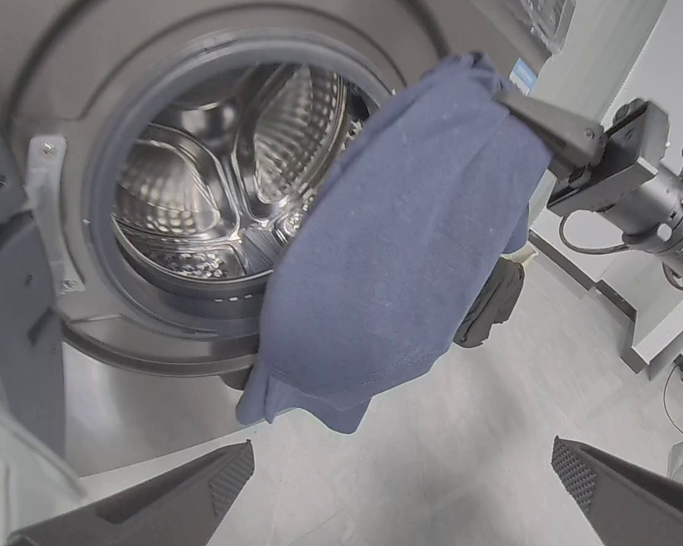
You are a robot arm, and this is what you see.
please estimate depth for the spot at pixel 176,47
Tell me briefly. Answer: From where the picture was taken, the spot at pixel 176,47 is about 6.7 inches away.
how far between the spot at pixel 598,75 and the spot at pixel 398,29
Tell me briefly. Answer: Going straight from the spot at pixel 598,75 to the spot at pixel 398,29 covers 78.4 inches.
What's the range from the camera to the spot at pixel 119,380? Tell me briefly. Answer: The spot at pixel 119,380 lies at roughly 12.4 inches from the camera.
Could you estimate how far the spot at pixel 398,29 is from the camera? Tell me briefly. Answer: Seen from the camera, the spot at pixel 398,29 lies at a depth of 9.0 inches.
